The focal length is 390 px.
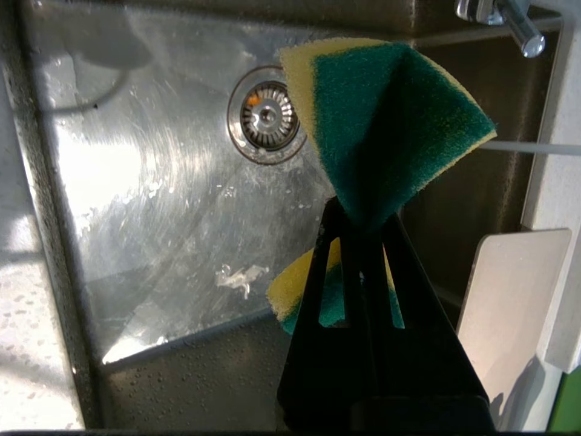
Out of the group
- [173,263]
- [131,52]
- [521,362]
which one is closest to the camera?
[131,52]

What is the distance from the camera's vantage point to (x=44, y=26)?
342 millimetres

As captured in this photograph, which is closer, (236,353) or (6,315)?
(6,315)

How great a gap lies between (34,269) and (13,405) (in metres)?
0.070

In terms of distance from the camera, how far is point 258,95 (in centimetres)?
46.8

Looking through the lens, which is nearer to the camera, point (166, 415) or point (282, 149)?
point (166, 415)

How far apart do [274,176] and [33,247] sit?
334 millimetres

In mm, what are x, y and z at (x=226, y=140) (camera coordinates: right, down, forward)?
(-71, -88, 459)

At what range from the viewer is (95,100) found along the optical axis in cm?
37.7

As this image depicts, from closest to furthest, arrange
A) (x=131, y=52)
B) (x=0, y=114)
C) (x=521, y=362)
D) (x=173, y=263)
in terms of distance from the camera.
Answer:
(x=0, y=114), (x=131, y=52), (x=173, y=263), (x=521, y=362)

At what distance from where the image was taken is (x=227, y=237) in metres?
0.490

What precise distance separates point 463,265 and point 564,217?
154 millimetres

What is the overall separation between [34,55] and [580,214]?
693 millimetres

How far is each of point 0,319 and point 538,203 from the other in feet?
1.683

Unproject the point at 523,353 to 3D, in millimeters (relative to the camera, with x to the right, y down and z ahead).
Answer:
(345, 201, 545)

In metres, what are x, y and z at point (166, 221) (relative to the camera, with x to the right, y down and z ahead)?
(-0.133, 0.005, 0.444)

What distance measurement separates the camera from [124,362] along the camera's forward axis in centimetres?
45.7

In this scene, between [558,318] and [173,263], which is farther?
[558,318]

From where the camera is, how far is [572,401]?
0.795 meters

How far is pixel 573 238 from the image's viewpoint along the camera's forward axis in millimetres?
570

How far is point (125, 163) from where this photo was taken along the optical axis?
0.405 meters

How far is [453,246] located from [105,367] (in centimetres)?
47.3

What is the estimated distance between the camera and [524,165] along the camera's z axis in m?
0.455
